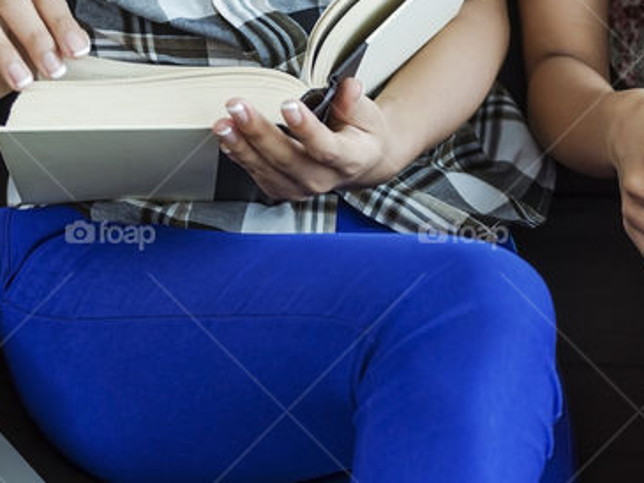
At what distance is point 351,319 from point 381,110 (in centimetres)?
19

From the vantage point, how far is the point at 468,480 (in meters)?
0.88

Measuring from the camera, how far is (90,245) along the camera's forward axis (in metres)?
1.10

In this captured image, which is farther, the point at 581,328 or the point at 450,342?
the point at 581,328

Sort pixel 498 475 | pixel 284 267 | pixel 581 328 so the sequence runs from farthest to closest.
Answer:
pixel 581 328 > pixel 284 267 > pixel 498 475

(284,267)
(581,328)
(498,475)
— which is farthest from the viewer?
(581,328)

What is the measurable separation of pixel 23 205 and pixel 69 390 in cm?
16

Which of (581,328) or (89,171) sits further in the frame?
(581,328)

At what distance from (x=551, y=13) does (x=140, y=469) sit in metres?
0.50

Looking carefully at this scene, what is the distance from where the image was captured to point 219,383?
1028 mm

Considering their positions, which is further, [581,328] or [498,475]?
[581,328]

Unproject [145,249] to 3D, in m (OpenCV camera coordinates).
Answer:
(-0.13, 0.01, 1.09)

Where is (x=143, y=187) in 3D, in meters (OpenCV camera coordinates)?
(-0.12, -0.04, 1.01)

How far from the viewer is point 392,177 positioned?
1.16 m

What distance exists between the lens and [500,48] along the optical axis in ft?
3.98

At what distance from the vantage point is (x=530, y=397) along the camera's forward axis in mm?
951

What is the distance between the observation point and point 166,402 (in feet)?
3.41

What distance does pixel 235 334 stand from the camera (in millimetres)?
1029

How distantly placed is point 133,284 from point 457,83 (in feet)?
1.01

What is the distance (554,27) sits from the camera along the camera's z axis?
4.03ft

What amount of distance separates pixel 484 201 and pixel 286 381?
0.98ft

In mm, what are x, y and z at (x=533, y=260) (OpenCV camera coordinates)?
(193, 17, 1340)

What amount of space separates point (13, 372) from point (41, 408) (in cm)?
5
